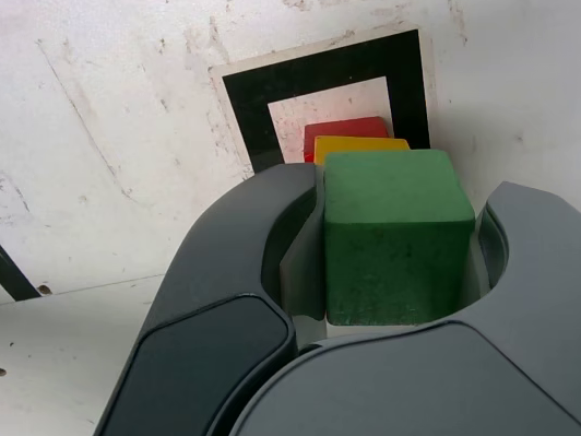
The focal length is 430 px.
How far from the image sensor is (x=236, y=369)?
0.066m

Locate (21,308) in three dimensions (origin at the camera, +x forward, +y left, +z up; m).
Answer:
(0.310, 0.192, -0.065)

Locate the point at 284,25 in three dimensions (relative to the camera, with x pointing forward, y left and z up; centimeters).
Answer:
(20.2, 0.3, 9.1)

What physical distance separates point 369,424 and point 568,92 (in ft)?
0.744

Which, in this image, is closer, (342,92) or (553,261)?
(553,261)

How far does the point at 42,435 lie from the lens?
15.51 inches

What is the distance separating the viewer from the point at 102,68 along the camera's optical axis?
21.7 cm

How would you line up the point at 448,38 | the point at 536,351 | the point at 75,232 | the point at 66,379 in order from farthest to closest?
1. the point at 66,379
2. the point at 75,232
3. the point at 448,38
4. the point at 536,351

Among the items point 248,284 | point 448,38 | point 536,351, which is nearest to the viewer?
point 536,351

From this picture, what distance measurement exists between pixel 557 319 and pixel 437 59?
0.573 ft

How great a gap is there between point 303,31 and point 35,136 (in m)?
0.156

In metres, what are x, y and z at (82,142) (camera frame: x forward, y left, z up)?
(0.239, 0.114, 0.041)

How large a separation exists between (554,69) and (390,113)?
0.273 ft

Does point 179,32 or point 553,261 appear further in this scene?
point 179,32

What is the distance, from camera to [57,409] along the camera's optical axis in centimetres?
37.3

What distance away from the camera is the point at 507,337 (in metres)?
0.062

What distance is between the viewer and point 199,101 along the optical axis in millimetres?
224

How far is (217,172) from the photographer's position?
0.246m

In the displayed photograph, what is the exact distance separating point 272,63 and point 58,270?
0.656ft

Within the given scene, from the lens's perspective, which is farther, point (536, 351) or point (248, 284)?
point (248, 284)

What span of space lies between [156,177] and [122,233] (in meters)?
0.049

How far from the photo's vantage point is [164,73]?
0.217 m

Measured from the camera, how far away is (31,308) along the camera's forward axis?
0.310 m
